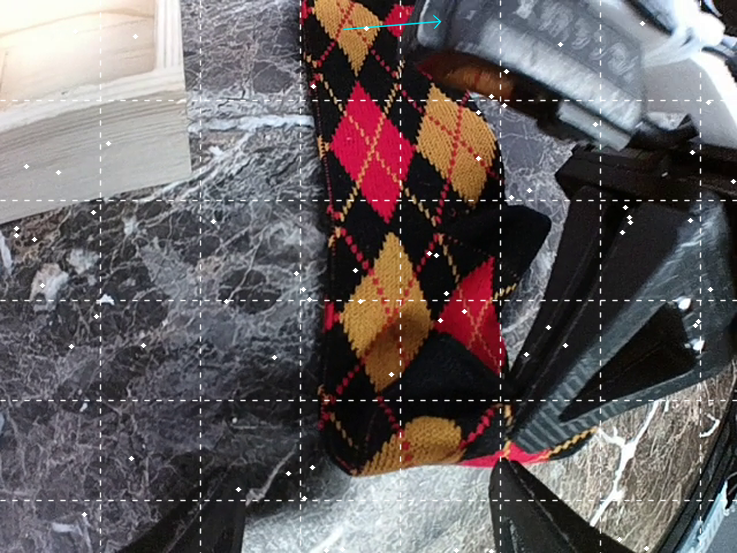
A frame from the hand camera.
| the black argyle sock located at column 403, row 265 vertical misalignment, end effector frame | up 3.4 centimetres |
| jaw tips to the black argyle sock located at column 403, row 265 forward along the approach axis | 6.8 centimetres |
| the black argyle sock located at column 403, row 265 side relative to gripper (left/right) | right |
